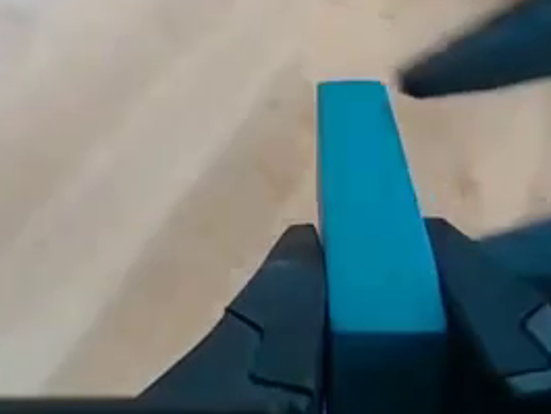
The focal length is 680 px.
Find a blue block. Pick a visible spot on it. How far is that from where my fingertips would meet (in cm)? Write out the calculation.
Where the fingertips would meet: pixel (349, 267), depth ≈ 11.0 cm
Blue block: pixel (385, 296), depth ≈ 8.1 cm
Forward = object depth - fingertip depth = 8.1 - 11.0 = -2.9 cm
Right of the fingertips ≈ 0.2 cm
Down from the fingertips ≈ -0.1 cm
Straight-line distance = sqrt(forward^2 + right^2 + down^2) = sqrt((-2.9)^2 + 0.2^2 + (-0.1)^2) = 2.9 cm
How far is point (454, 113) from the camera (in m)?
0.47
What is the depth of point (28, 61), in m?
0.26
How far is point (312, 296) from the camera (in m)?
0.08
